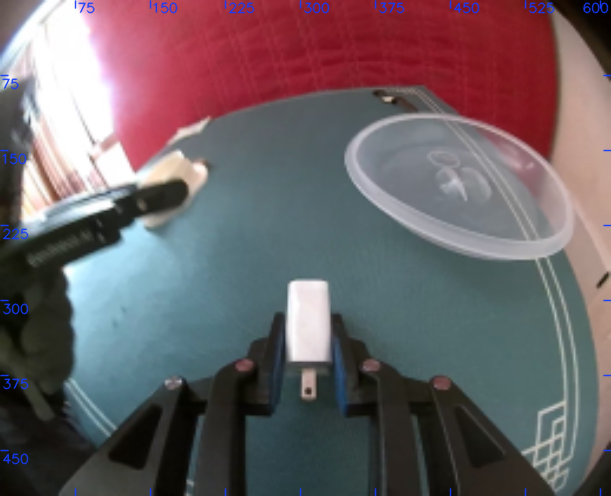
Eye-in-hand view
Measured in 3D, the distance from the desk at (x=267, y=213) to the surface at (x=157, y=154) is 0.619m.
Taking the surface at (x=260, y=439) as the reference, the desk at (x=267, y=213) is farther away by 0.115m.
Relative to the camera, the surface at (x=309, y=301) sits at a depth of 0.111m.
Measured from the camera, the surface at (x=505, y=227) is 0.140m away.
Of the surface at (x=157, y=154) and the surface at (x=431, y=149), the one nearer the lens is the surface at (x=431, y=149).
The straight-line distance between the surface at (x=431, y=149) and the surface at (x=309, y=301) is 0.231m.
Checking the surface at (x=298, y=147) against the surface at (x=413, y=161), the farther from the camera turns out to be the surface at (x=298, y=147).
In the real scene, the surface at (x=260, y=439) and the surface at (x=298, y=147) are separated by 0.319m, point to point.
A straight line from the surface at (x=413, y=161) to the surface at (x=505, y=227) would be 0.117m long.
